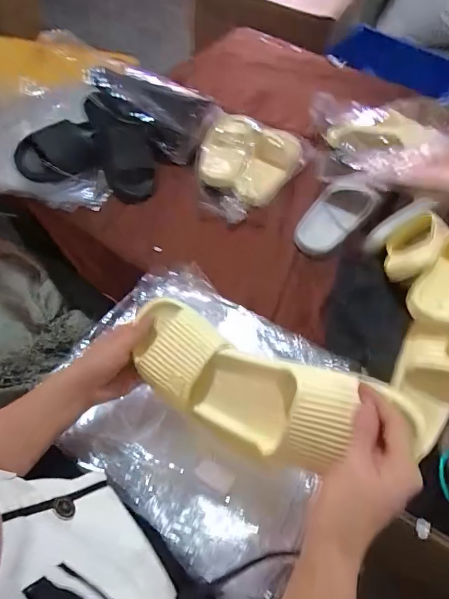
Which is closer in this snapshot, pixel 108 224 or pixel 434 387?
pixel 434 387

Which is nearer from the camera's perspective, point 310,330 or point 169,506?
point 169,506

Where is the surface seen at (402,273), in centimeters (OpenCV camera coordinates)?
(30.0, -4.4, 66.6)

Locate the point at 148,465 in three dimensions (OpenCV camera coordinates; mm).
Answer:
(-98, 213, 508)

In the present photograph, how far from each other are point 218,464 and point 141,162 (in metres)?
0.66

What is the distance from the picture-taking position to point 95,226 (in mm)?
817

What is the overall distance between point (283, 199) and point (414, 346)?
0.42 meters

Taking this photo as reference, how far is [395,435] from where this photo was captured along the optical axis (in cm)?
32.6

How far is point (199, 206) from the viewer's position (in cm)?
86.6

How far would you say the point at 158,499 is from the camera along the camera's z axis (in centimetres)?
49.5

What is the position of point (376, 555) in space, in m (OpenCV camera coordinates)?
(0.387, 0.653, 1.007)

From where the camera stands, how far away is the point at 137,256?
80.0cm

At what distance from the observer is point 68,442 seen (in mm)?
512

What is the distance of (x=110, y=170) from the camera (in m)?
0.86

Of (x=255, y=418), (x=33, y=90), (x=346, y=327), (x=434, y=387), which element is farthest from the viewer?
(x=33, y=90)

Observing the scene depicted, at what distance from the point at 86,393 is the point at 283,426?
236 mm

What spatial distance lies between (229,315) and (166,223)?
29.0cm

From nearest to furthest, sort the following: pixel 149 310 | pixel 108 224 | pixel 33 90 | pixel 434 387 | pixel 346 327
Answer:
1. pixel 149 310
2. pixel 434 387
3. pixel 346 327
4. pixel 108 224
5. pixel 33 90

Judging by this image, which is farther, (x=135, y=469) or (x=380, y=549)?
(x=380, y=549)

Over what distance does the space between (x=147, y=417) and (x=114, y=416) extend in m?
0.04

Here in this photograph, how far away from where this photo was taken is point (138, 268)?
796 mm

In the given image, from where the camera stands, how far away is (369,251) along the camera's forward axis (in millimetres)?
774

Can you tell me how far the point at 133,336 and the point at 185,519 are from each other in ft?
0.77
